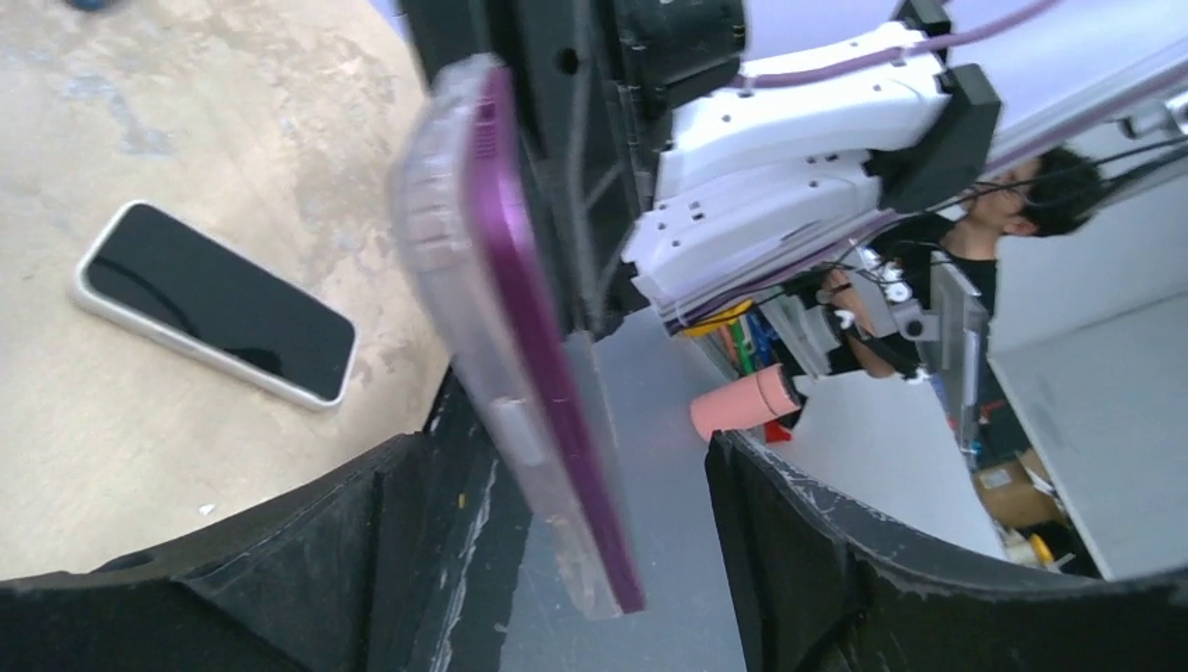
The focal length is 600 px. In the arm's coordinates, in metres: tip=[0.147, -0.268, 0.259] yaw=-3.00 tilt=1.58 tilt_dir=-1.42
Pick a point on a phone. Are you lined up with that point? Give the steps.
Phone: pixel (163, 280)
Where the gripper would land if lowered straight down: (143, 642)
Gap right in the picture ≈ -0.077 m, after correcting for the viewing angle (in raw pixels, the point is right of the landing spot)
Gap up in the picture ≈ 0.163 m
Picture right, in the arm's axes = (cos(yaw), sin(yaw)) = (cos(-3.00), sin(-3.00)) = (-0.990, -0.141)
Picture up, in the arm's axes = (-sin(yaw), cos(yaw)) = (0.141, -0.990)
Move = gap right × picture right + gap up × picture up = -0.077 × (-0.990, -0.141) + 0.163 × (0.141, -0.990) = (0.099, -0.151) m
Goal = tip + move = (0.147, -0.268) + (0.099, -0.151) = (0.246, -0.419) m
Length of the move = √(0.099² + (-0.151)²) = 0.181 m
Lined up (within 0.02 m)? 0.181 ≥ 0.02, so no
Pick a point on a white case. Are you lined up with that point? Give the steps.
White case: pixel (93, 301)
Where the gripper would land if lowered straight down: (143, 642)
Gap right in the picture ≈ -0.094 m
Gap up in the picture ≈ 0.134 m
Picture right, in the arm's axes = (cos(yaw), sin(yaw)) = (cos(-3.00), sin(-3.00)) = (-0.990, -0.141)
Picture up, in the arm's axes = (-sin(yaw), cos(yaw)) = (0.141, -0.990)
Move = gap right × picture right + gap up × picture up = -0.094 × (-0.990, -0.141) + 0.134 × (0.141, -0.990) = (0.112, -0.119) m
Goal = tip + move = (0.147, -0.268) + (0.112, -0.119) = (0.259, -0.387) m
Length of the move = √(0.112² + (-0.119)²) = 0.163 m
Lined up (within 0.02 m)? 0.163 ≥ 0.02, so no
